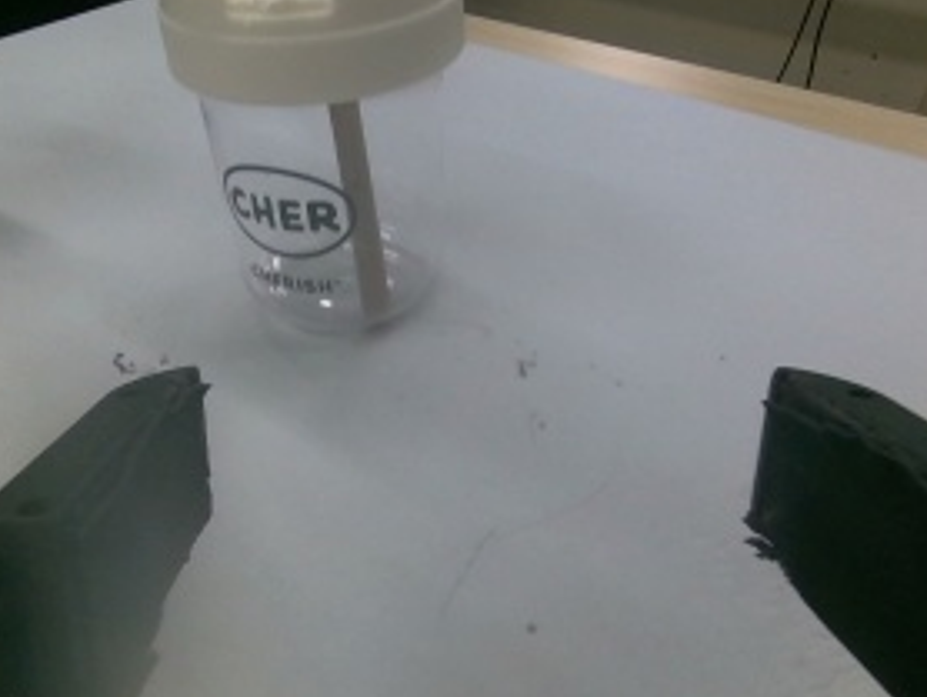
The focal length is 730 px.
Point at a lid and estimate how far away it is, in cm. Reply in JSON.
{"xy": [285, 31], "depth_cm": 16.8}
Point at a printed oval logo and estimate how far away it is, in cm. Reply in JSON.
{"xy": [291, 211], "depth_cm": 20.5}
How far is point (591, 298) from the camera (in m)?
0.254
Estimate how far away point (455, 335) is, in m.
0.243
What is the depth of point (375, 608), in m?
0.171
